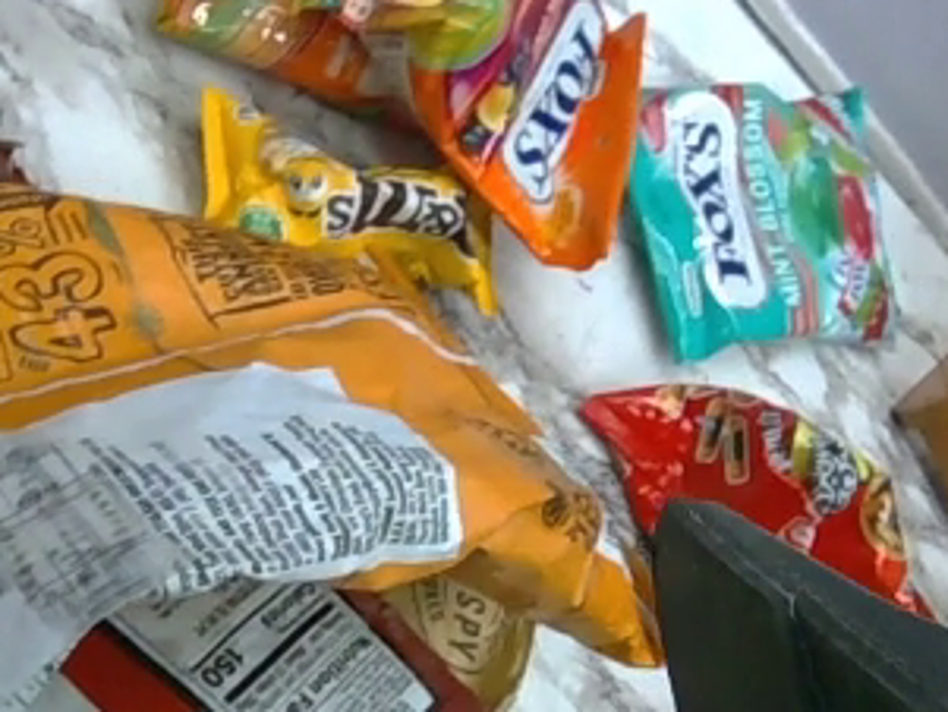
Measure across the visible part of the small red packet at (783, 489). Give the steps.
Real span ≈ 12.1 cm
Edges: (599, 433), (900, 525)
Apparent span = √((900 - 599)² + (525 - 433)²) = 315 px
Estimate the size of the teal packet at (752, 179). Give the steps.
Real span ≈ 11.5 cm
Edges: (743, 87), (769, 338)
Apparent span = √((769 - 743)² + (338 - 87)²) = 252 px
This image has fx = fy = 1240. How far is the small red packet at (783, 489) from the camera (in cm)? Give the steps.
Distance from the camera = focal length · real span / apparent span = 1240 · 12.1 / 315 = 47.6 cm
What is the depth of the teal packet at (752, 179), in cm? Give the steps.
Distance from the camera = focal length · real span / apparent span = 1240 · 11.5 / 252 = 56.6 cm
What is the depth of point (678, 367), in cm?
52.8
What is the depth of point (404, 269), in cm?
42.5
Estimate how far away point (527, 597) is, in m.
0.284
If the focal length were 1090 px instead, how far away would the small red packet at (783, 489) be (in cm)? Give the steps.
Distance from the camera = focal length · real span / apparent span = 1090 · 12.1 / 315 = 41.9 cm
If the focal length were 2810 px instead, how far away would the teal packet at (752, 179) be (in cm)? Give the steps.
Distance from the camera = focal length · real span / apparent span = 2810 · 11.5 / 252 = 128.2 cm
